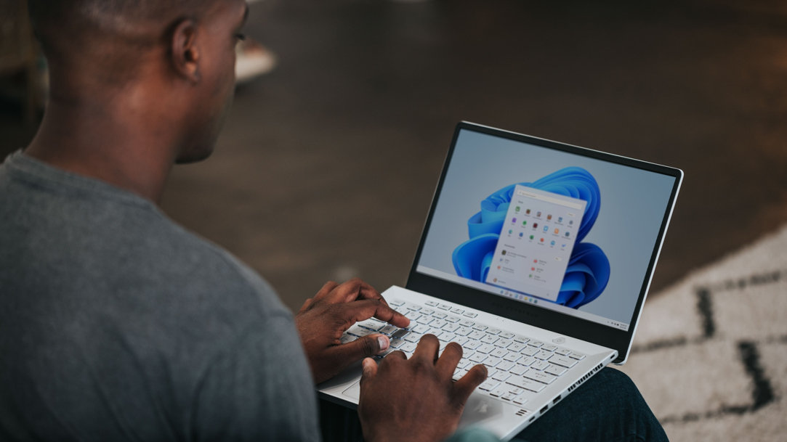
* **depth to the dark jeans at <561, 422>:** 1.5 metres
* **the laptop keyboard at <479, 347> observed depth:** 1.5 metres
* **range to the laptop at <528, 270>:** 1.6 metres
